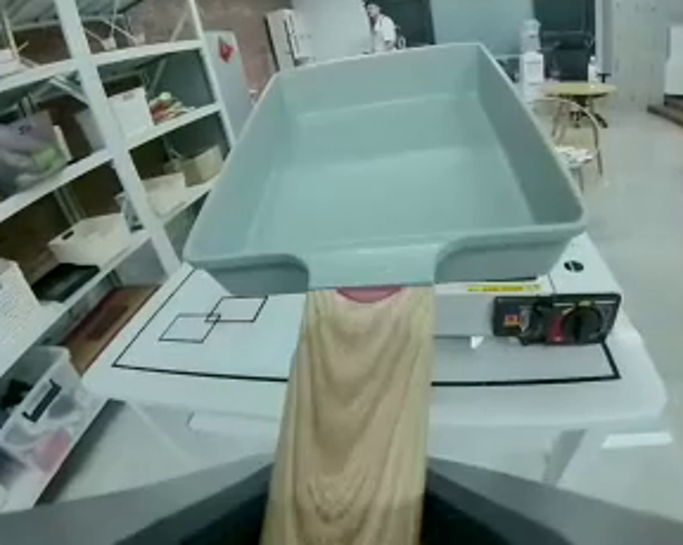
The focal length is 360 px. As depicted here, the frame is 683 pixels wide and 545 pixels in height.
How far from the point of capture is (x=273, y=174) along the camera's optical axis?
18.9 centimetres

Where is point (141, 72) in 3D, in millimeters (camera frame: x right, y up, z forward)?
(-1468, 1473, 2239)

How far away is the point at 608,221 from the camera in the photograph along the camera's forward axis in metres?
1.970

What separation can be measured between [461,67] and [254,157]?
12.9 cm

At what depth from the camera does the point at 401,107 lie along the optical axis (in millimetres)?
203

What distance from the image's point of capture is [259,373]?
449mm

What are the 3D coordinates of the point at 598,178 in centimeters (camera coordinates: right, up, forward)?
(208.3, 77.1, 248.5)

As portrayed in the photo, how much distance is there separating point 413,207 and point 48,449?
163.2cm

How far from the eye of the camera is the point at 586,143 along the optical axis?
10.017 ft

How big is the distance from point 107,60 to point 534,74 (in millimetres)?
5080

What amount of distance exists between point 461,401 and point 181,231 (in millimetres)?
2796

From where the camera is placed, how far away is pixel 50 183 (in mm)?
1156

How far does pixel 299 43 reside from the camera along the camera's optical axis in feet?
14.996

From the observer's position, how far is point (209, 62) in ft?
6.995

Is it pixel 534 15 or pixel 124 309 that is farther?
pixel 534 15

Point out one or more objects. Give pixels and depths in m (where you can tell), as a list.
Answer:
- handle [337, 515]
- stove [549, 313]: 0.347 m
- pan [392, 171]: 0.173 m

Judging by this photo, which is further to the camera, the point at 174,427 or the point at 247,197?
the point at 174,427

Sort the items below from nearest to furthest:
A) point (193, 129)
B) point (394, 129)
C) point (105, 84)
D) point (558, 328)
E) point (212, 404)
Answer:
point (394, 129)
point (558, 328)
point (212, 404)
point (105, 84)
point (193, 129)
